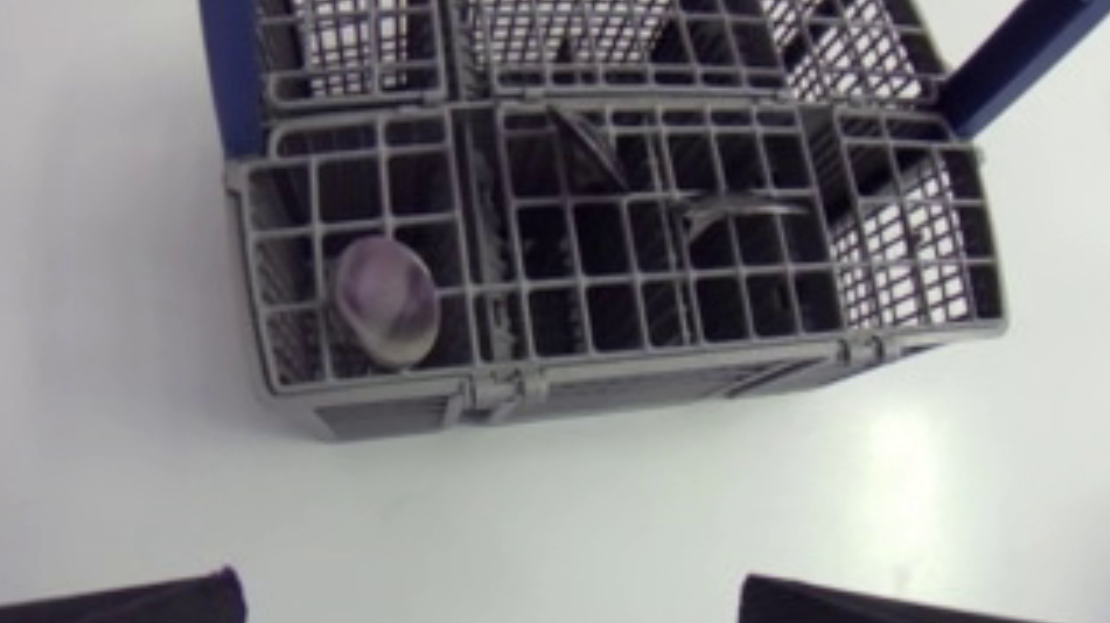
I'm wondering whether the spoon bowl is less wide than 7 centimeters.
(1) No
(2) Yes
2
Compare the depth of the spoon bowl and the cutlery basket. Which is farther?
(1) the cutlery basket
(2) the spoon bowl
1
